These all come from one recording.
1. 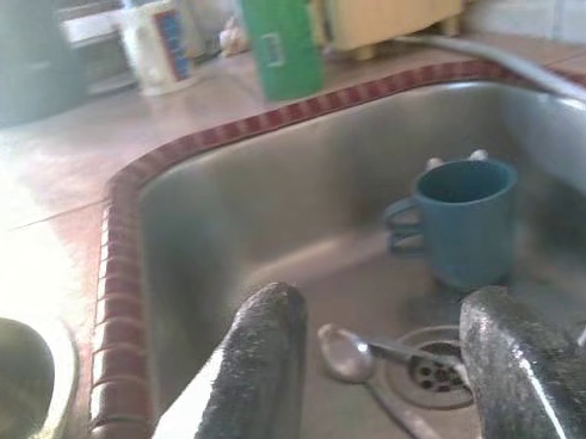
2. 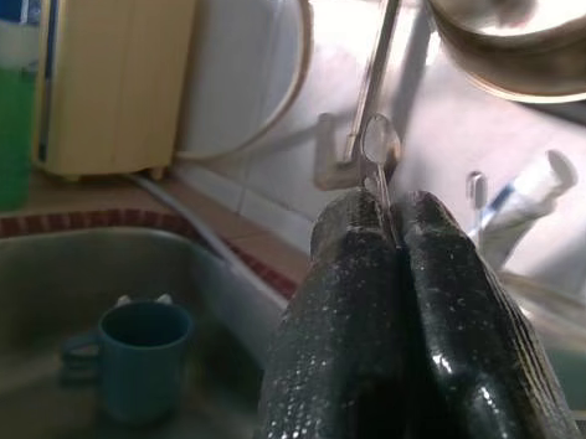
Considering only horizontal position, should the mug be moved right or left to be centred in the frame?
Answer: Right.
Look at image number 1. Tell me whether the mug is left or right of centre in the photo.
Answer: Right.
